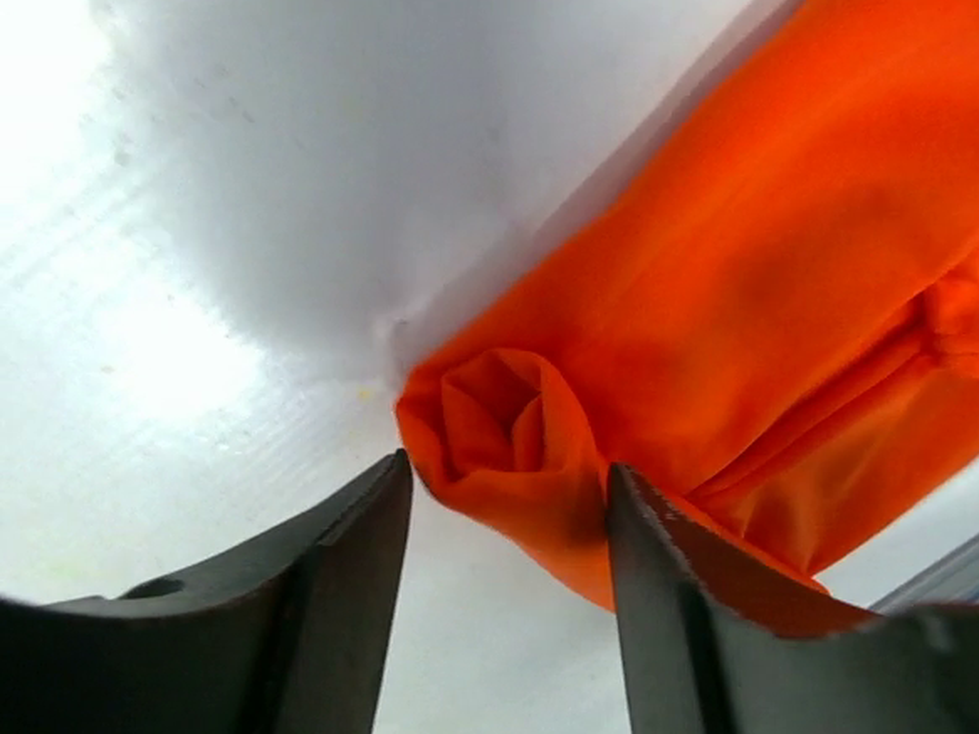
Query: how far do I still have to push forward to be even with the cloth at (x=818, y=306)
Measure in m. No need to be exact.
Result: 0.06
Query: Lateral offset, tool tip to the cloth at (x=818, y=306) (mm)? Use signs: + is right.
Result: +88
